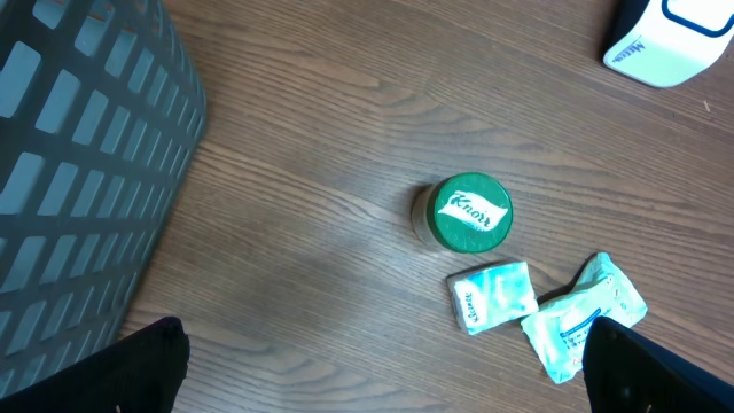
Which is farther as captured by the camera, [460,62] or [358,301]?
[460,62]

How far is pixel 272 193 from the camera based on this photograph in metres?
0.366

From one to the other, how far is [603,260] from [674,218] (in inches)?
4.25

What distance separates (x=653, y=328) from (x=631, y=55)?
0.288 metres

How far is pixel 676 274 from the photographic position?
1.312 feet

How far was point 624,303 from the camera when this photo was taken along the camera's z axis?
1.202 ft

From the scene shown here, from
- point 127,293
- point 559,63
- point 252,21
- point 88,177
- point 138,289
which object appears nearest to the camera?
point 88,177

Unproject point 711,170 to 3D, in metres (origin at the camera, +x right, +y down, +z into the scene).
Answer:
(0.385, -0.042, 0.413)

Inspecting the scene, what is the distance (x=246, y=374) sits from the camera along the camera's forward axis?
0.352 m

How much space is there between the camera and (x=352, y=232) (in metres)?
0.370

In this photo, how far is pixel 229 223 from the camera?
0.360m

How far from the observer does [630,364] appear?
76 mm

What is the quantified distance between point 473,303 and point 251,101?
0.953 feet

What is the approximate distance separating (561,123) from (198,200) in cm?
38.4

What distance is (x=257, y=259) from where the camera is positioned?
0.360 metres

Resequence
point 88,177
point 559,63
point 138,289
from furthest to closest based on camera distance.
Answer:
point 559,63, point 138,289, point 88,177

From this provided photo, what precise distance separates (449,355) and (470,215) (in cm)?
16.0

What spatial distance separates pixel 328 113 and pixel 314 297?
0.604 feet

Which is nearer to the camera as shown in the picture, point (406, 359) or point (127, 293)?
point (127, 293)

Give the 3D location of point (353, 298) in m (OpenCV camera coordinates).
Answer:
(-0.014, 0.089, 0.366)

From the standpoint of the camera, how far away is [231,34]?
374 mm

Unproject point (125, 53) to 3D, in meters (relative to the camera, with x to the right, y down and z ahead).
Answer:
(-0.121, -0.077, 0.184)
